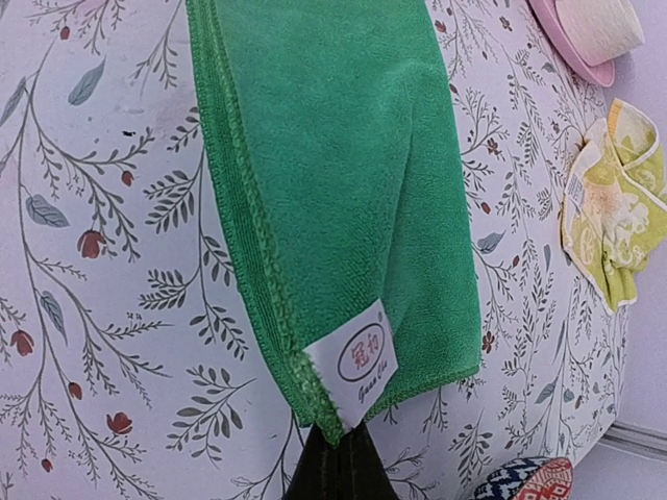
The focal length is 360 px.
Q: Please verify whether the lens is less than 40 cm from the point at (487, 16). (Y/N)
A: Y.
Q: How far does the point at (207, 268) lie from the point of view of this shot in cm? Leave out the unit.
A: 14.8
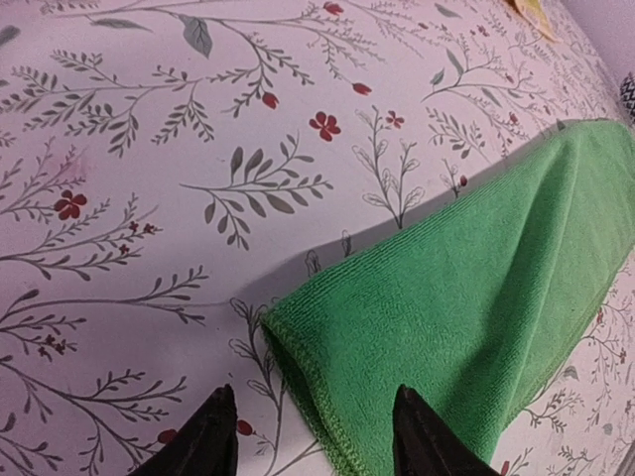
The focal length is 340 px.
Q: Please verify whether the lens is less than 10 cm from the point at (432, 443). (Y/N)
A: Y.
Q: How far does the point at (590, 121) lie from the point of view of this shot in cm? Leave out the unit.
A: 30.8
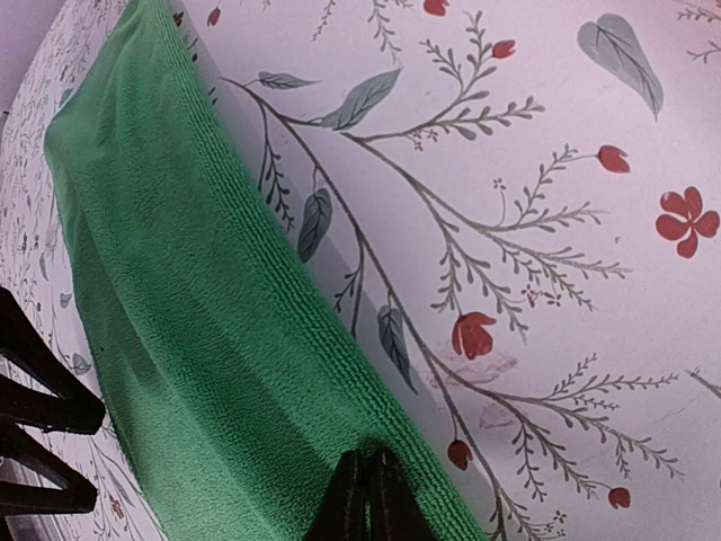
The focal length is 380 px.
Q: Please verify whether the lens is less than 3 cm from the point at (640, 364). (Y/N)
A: N.
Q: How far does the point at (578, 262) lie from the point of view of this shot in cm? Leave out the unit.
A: 7.9
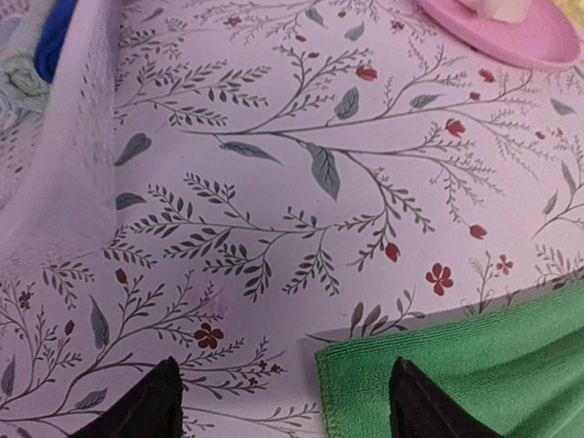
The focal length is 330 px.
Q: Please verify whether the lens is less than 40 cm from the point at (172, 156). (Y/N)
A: Y.
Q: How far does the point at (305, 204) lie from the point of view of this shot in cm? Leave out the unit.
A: 18.2
